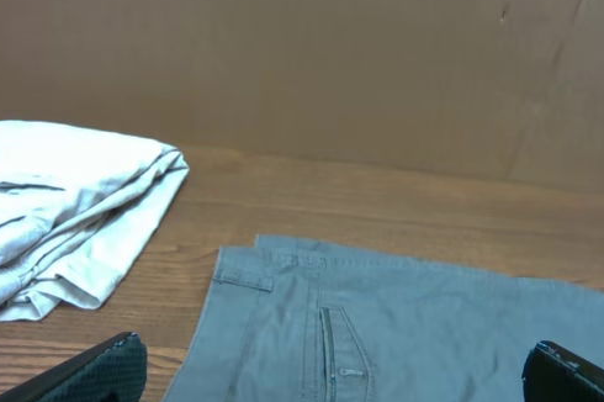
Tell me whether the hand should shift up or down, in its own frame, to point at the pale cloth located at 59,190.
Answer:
down
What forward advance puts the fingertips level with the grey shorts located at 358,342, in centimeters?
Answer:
about 16.7 cm
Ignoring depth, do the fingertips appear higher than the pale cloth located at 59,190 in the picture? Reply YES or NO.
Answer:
NO
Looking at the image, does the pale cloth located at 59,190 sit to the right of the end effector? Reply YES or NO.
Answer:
NO
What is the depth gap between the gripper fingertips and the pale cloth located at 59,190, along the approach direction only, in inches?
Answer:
about 9.9 in
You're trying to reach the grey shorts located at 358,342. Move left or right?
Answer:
right
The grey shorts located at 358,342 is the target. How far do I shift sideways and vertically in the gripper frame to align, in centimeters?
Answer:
right 1.4 cm and down 15.6 cm
